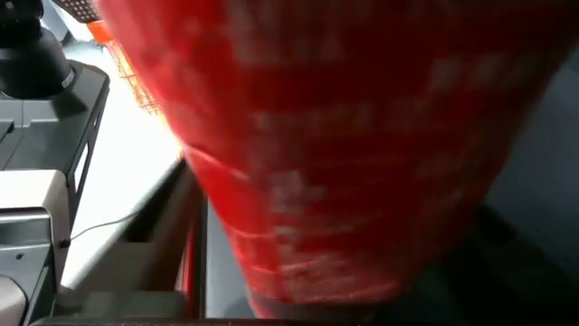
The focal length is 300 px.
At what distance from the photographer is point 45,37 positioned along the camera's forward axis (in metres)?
0.38

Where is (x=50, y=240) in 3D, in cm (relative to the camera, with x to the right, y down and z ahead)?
(-25.4, 8.3, 31.5)

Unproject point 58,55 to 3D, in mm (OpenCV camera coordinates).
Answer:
(-311, -146, 399)

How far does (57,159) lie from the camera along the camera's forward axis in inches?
13.92

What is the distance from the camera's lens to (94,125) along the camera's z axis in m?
0.42

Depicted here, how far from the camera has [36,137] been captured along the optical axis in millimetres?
370

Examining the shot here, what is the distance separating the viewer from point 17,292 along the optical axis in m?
0.28

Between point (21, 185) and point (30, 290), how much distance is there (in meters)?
0.12

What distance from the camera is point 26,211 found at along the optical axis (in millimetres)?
310

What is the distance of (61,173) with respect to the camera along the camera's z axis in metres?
0.34

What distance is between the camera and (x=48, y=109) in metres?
0.39

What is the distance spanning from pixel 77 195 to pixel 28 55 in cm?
18.5

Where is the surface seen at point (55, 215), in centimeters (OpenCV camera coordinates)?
(-25.5, 5.8, 32.3)

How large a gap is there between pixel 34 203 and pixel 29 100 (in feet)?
0.52

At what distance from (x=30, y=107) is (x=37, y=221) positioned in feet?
0.55

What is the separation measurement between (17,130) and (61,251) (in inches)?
6.74

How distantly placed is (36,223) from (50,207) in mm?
19

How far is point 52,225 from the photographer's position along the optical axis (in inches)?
12.46
